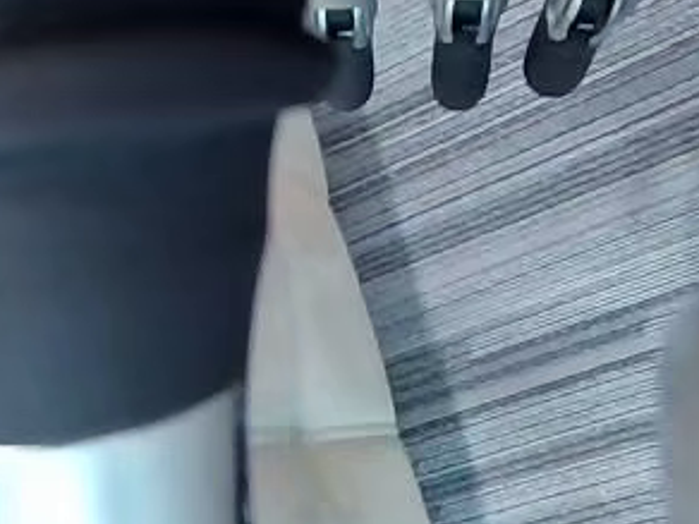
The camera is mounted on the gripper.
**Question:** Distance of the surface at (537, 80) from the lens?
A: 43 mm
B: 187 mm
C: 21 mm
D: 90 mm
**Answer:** B

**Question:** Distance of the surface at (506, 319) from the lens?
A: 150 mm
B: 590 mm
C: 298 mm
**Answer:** B

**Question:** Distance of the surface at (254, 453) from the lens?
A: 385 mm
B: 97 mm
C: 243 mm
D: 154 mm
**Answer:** A

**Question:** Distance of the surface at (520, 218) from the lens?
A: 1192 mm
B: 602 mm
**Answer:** B

